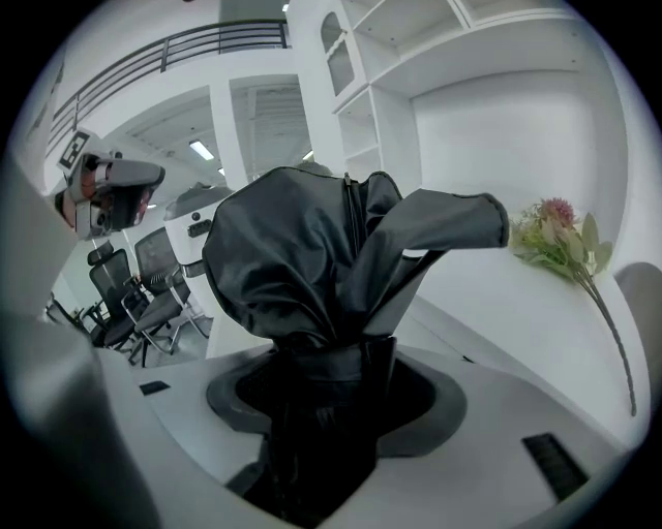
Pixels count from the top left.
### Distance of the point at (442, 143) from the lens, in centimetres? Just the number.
47.0

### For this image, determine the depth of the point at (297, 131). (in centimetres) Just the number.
291.5

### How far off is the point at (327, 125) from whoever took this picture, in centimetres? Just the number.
109.6

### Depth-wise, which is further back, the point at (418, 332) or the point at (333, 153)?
point at (333, 153)

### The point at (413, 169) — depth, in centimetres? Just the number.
59.5

